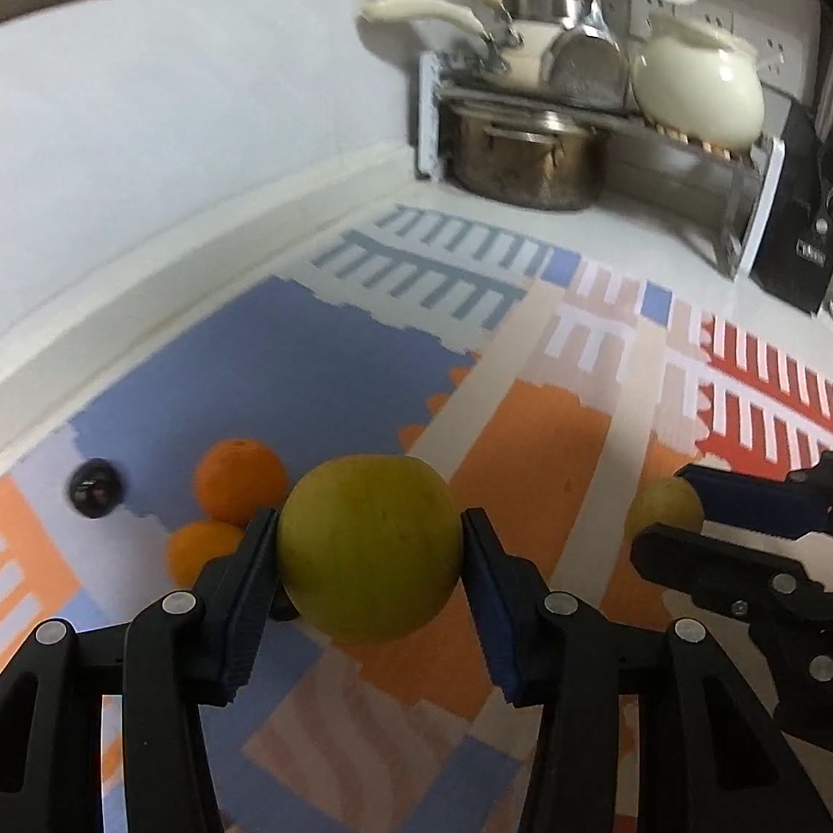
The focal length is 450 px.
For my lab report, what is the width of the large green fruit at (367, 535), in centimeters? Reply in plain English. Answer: A grasp on the large green fruit at (367, 535) requires a jaw opening of about 4.6 centimeters.
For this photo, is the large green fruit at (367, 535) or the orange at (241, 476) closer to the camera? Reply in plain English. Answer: The nearer to the camera, of the large green fruit at (367, 535) and the orange at (241, 476), is the large green fruit.
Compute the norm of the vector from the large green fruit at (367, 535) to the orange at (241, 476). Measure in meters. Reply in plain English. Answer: The estimated distance from the orange at (241, 476) to the large green fruit at (367, 535) is 0.089 meters.
